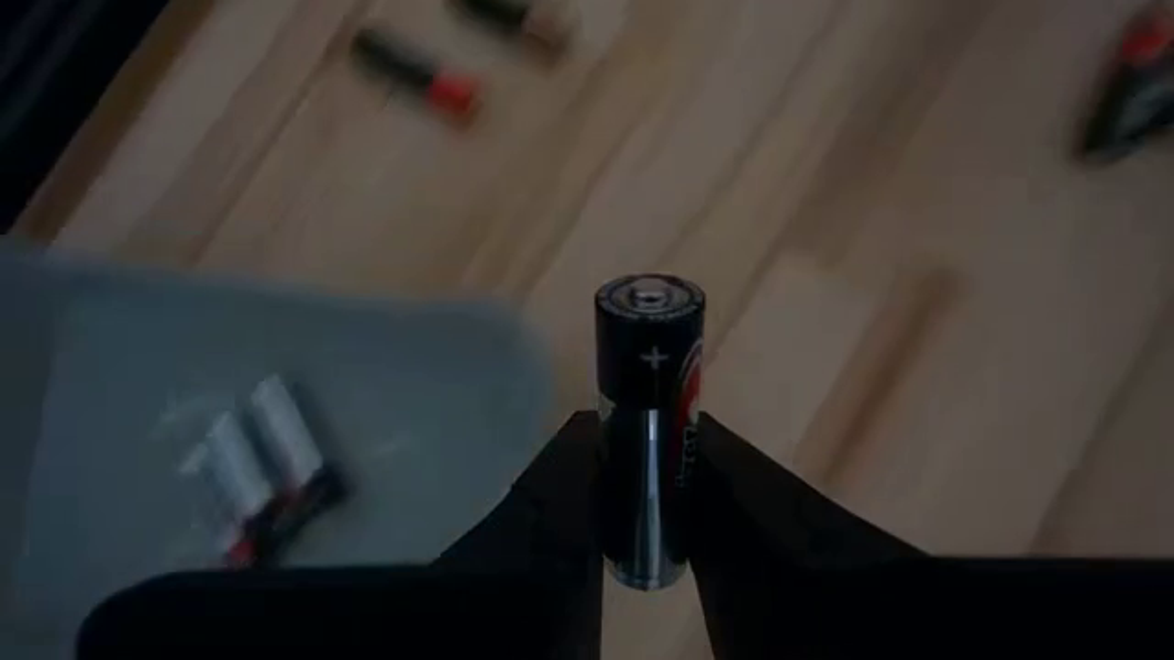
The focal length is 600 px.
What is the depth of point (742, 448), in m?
0.088
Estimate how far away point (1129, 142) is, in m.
0.221
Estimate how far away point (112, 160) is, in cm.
22.5
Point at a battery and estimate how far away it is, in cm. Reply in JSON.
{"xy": [650, 305], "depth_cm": 8.0}
